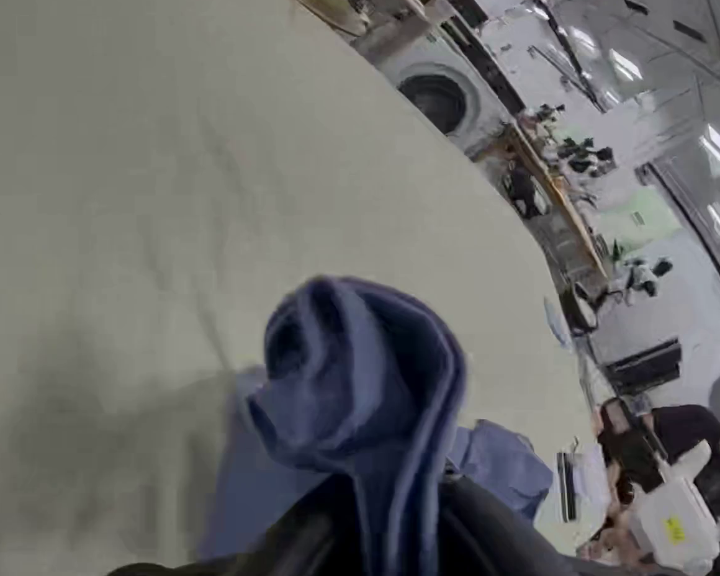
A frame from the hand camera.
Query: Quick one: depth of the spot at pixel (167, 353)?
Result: About 223 millimeters
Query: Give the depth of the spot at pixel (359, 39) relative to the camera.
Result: About 1428 millimeters
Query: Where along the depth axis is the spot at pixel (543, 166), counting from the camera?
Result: About 1650 millimeters
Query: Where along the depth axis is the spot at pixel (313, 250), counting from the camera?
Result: About 375 millimeters
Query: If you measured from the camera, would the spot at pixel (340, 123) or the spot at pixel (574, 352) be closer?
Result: The spot at pixel (340, 123)
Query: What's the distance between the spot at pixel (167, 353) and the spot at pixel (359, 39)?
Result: About 1728 millimeters
